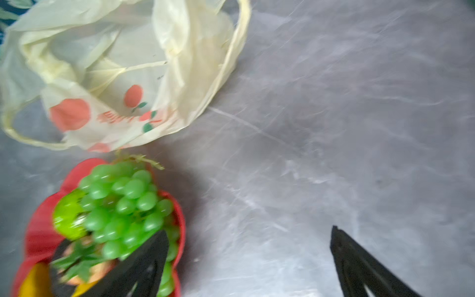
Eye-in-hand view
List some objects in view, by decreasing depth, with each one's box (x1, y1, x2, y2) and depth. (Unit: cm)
1. green fruit: [52, 189, 87, 240], 20.7 cm
2. green fruit: [132, 170, 152, 185], 19.4 cm
3. green fruit: [157, 199, 174, 217], 19.4 cm
4. green fruit: [79, 175, 93, 192], 18.7 cm
5. green fruit: [90, 164, 115, 183], 18.5 cm
6. green fruit: [80, 195, 100, 212], 18.4 cm
7. green fruit: [137, 192, 158, 211], 18.2 cm
8. green fruit: [123, 179, 145, 199], 17.9 cm
9. green grape bunch: [57, 160, 180, 297], 17.8 cm
10. green fruit: [116, 197, 136, 215], 17.7 cm
11. green fruit: [89, 181, 112, 199], 17.7 cm
12. green fruit: [92, 230, 107, 243], 17.2 cm
13. green fruit: [83, 207, 111, 231], 17.2 cm
14. green fruit: [102, 240, 126, 259], 17.0 cm

